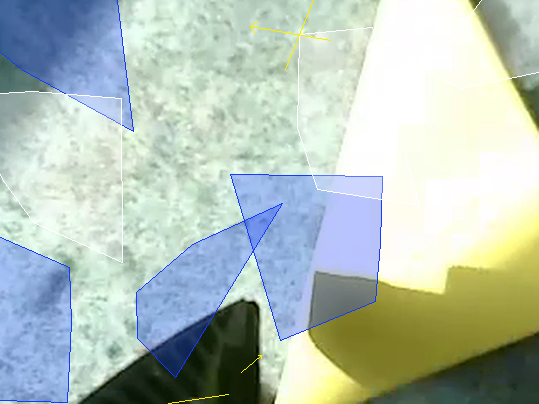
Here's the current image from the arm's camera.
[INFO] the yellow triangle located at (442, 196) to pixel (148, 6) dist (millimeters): 60
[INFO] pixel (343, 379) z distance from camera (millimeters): 141
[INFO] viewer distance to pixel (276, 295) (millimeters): 144
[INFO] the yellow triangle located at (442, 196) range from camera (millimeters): 127
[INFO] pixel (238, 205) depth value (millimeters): 140
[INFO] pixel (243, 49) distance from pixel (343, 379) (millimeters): 62
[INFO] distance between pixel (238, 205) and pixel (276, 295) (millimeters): 19
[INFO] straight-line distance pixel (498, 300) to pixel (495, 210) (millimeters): 16
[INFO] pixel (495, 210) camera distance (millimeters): 125
